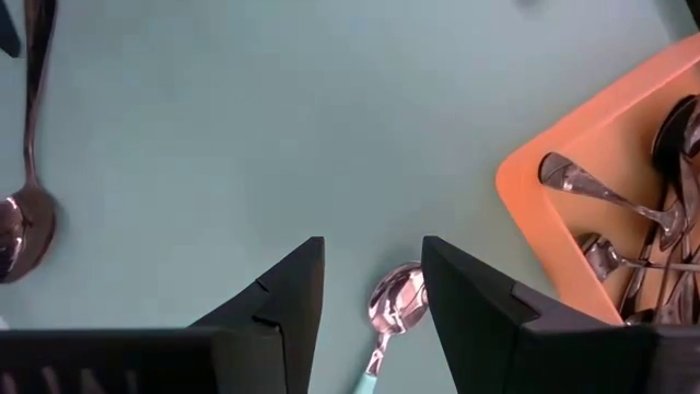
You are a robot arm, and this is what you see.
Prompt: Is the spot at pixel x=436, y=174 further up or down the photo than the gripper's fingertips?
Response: up

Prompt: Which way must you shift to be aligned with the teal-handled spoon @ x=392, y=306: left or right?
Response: right

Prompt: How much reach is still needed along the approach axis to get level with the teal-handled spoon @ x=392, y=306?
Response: 0.095 m

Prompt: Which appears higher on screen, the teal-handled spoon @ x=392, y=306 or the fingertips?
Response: the fingertips

